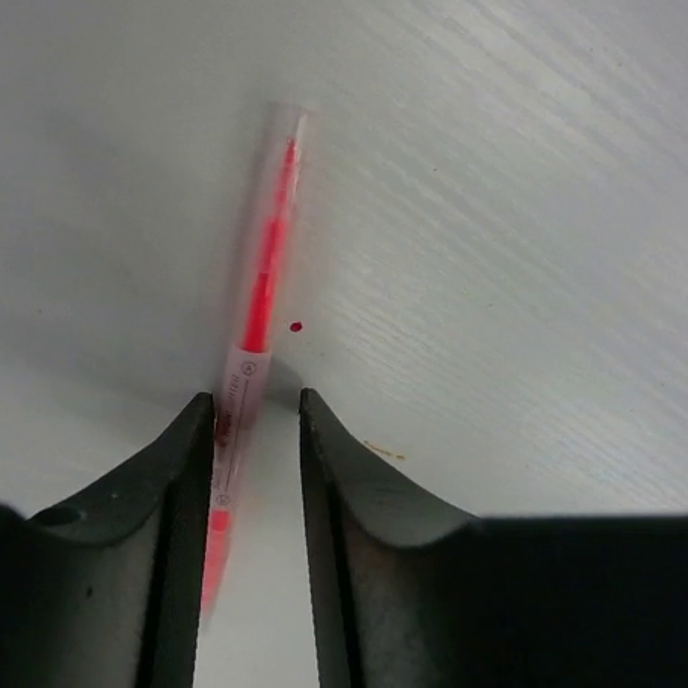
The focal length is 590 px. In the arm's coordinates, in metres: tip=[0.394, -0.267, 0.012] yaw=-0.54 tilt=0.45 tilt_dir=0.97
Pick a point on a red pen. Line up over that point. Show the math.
Red pen: at (248, 359)
Where the gripper would land: (252, 398)
Offset right in the picture ≈ -0.001 m
Offset up in the picture ≈ 0.011 m
Picture right, in the arm's axes = (cos(yaw), sin(yaw)) = (cos(-0.54), sin(-0.54)) = (0.858, -0.514)
Picture up, in the arm's axes = (-sin(yaw), cos(yaw)) = (0.514, 0.858)
Move = offset right × picture right + offset up × picture up = -0.001 × (0.858, -0.514) + 0.011 × (0.514, 0.858) = (0.005, 0.010) m
Goal = tip + move = (0.394, -0.267) + (0.005, 0.010) = (0.399, -0.257) m
Length of the move = √(0.005² + 0.010²) = 0.011 m
Lined up before the move (within 0.02 m)? 0.011 < 0.02, so yes
